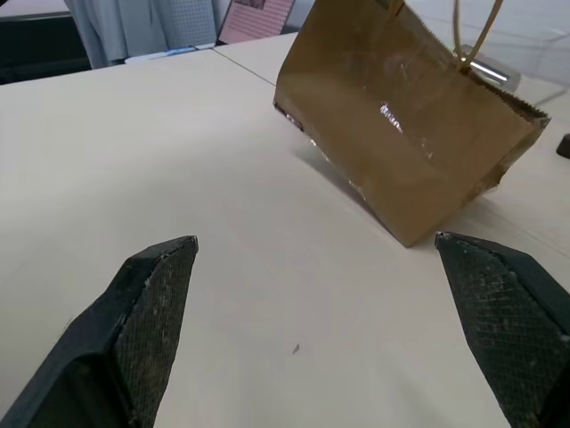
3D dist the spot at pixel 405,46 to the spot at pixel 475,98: 6.3 centimetres
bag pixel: 402,134
